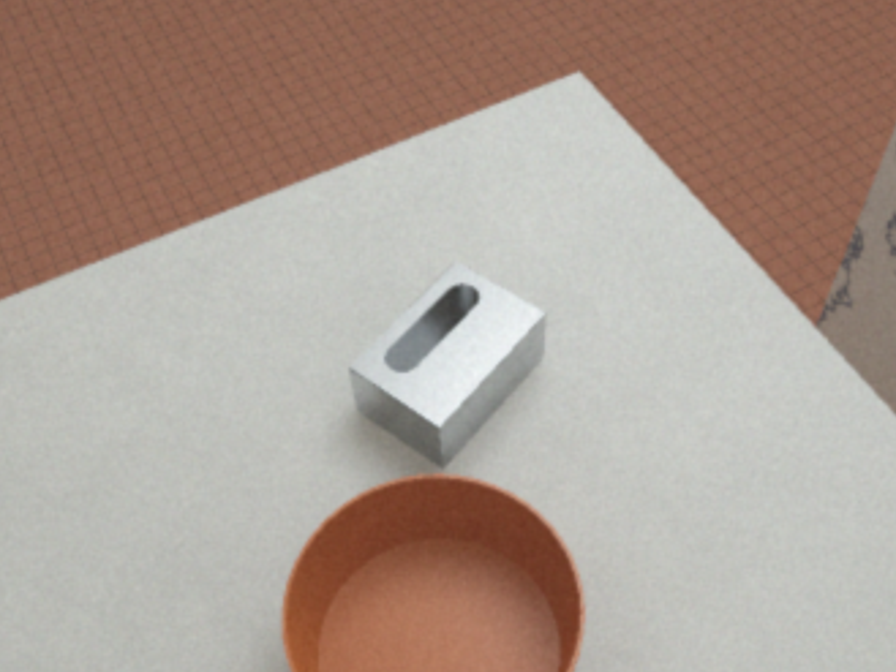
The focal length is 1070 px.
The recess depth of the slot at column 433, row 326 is 3.1 cm.
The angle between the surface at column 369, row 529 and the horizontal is 81°.
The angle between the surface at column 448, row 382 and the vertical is 90°.
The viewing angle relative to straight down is 37°.
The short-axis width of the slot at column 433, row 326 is 1.7 cm.
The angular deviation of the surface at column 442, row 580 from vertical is 90°.
